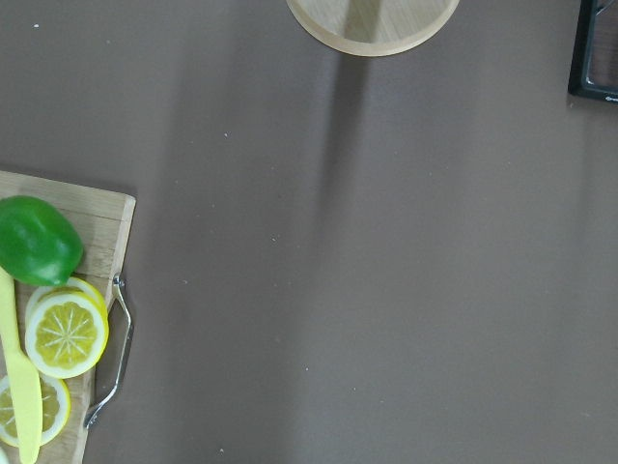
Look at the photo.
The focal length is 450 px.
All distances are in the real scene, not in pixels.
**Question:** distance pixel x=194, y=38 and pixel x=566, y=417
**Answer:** around 16.0 in

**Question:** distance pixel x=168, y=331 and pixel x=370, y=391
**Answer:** around 6.3 in

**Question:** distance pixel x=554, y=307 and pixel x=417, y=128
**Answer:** around 6.7 in

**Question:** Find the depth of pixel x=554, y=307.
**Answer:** around 13.2 in

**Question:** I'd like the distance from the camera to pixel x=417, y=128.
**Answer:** around 13.7 in

